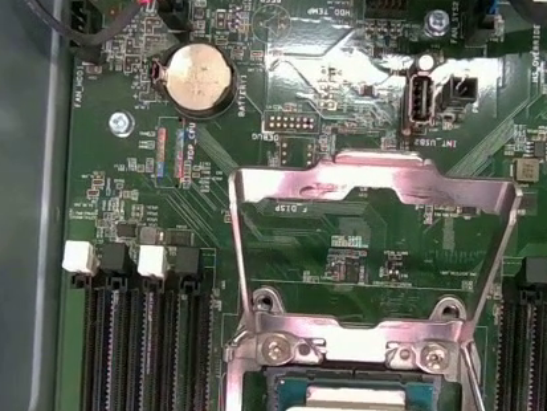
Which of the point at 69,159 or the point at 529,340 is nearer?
the point at 529,340

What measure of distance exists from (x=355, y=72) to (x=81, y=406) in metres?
0.13

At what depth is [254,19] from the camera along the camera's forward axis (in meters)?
0.17

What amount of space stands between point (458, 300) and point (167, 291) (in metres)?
0.09

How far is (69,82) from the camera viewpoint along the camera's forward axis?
0.17 meters

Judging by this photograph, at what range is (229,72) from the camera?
6.25 inches

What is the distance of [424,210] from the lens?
156 mm

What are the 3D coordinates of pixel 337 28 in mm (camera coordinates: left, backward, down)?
(-20, -162, -54)

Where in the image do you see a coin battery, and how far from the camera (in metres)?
(198, 80), 0.160 metres

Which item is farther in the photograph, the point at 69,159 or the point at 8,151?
the point at 69,159

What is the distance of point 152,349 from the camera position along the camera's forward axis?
15.9 centimetres

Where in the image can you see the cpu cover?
[374, 183]

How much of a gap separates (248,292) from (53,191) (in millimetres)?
66

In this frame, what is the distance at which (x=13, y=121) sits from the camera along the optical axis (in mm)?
146

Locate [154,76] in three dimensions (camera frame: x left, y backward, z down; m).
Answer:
(0.035, -0.160, -0.038)

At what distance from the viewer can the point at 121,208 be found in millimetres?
165

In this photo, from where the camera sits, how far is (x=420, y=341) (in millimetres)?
149

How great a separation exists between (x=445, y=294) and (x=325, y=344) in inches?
1.55
